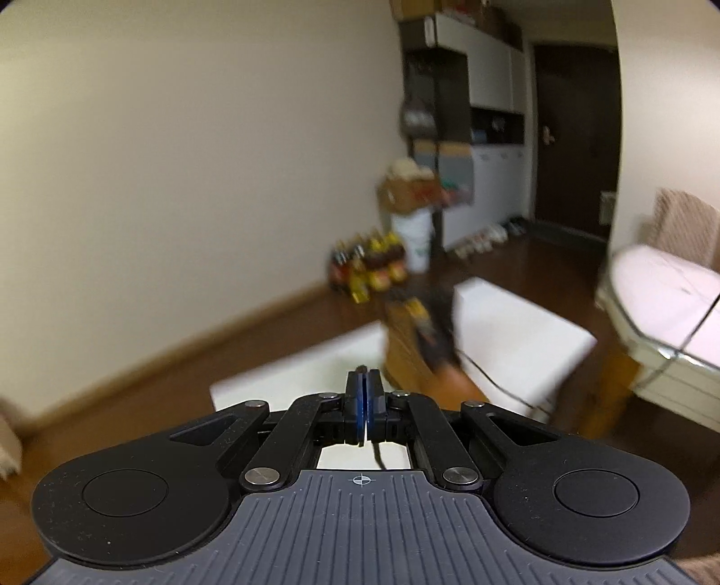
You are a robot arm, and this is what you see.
Prompt: In this photo, does the spot at column 560, row 90 lie less than 4.6 metres from the point the shot was taken from? Answer yes or no.
Response: Yes

Prompt: depth of the spot at column 341, row 185
Response: 2.11 metres

Prompt: Depth check: which is nearer the camera, the spot at column 236, row 456 or the spot at column 168, row 405?
Response: The spot at column 236, row 456

Prompt: what is distance of the spot at column 160, row 359 to the camera
Response: 1.71 metres

Prompt: Quick check: how far is the spot at column 168, row 405 from the spot at column 560, row 90?
Response: 4.02 metres

